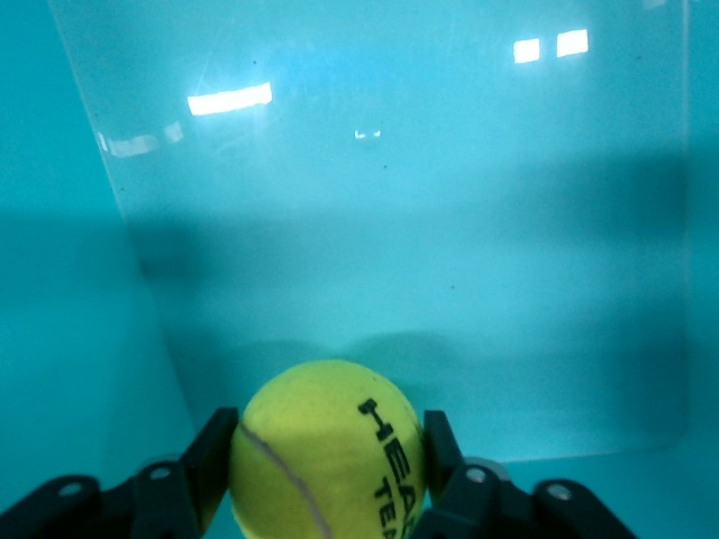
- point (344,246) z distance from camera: 0.180 metres.
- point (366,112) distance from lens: 0.165 metres.
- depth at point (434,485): 0.131 metres.
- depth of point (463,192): 0.169 metres.
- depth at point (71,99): 0.167 metres.
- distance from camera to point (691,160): 0.154 metres.
